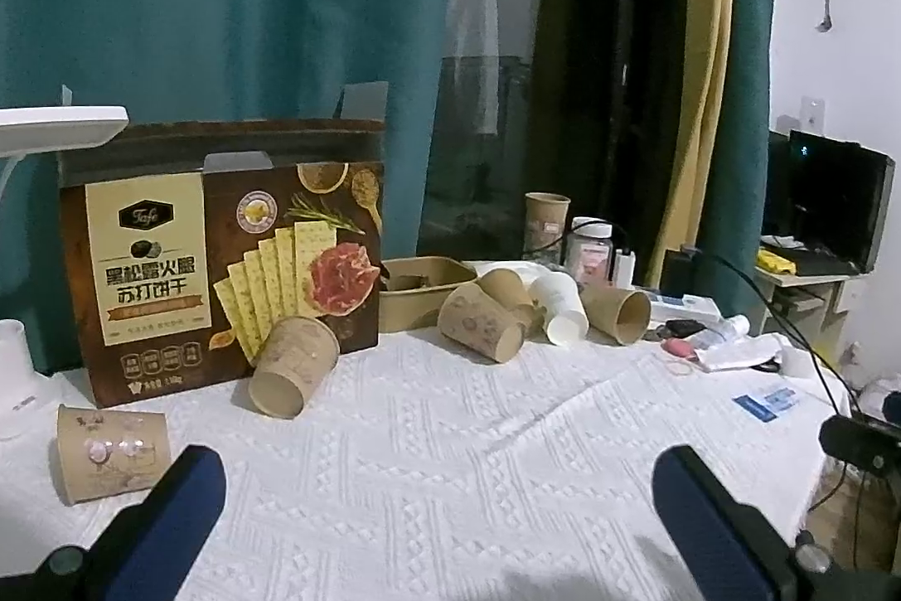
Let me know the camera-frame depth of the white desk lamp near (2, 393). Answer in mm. About 356 mm.
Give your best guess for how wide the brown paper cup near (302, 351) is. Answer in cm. About 6.3 cm across.
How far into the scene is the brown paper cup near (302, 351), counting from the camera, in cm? That's 46.0 cm.
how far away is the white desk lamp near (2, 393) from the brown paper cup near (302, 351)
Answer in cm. Estimated: 31.9 cm.
